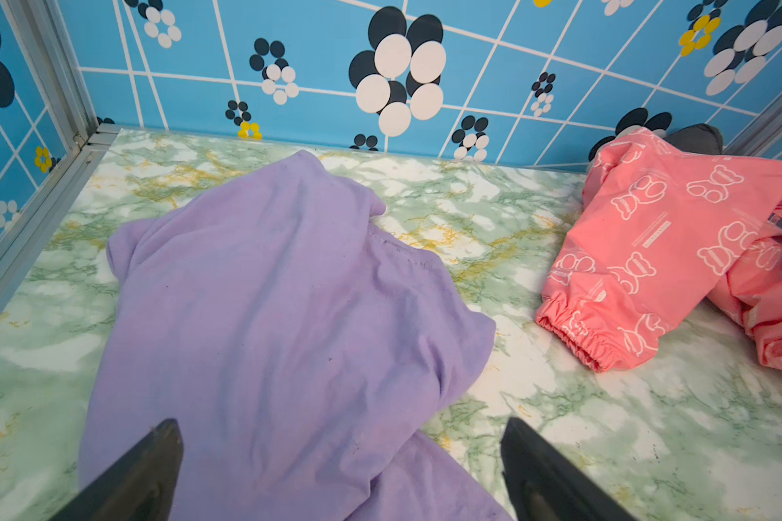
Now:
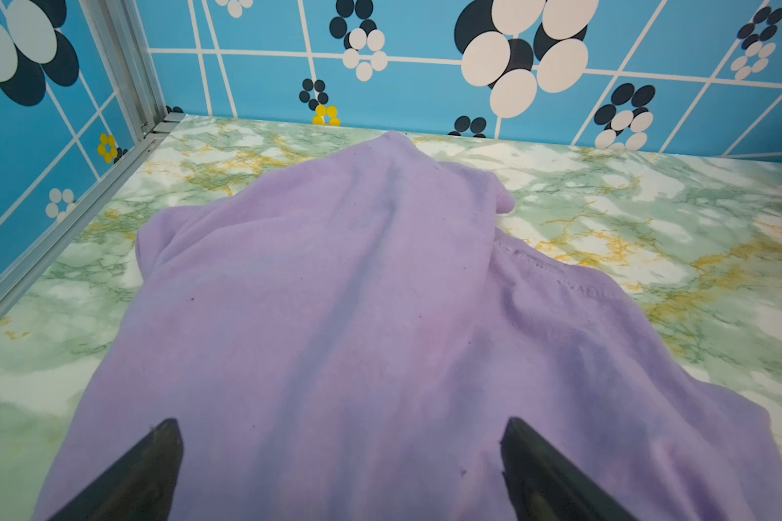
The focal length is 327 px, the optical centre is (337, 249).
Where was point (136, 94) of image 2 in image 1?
[67, 106]
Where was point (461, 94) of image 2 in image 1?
[357, 118]
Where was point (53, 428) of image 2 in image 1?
[72, 379]
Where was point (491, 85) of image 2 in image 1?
[378, 112]
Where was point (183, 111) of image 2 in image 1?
[114, 122]
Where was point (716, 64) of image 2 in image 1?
[522, 106]
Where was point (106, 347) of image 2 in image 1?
[97, 325]
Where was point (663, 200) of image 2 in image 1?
[484, 201]
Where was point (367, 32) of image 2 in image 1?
[280, 68]
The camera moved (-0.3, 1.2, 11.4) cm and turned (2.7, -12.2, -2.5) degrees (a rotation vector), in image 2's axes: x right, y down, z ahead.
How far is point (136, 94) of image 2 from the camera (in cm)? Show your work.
In image 1: (67, 106)
Lens distortion: small, but non-square pixels can throw off triangulation
Depth ≈ 42.8 cm
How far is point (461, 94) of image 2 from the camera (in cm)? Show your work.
In image 1: (357, 118)
Lens distortion: small, but non-square pixels can throw off triangulation
Depth ≈ 42.5 cm
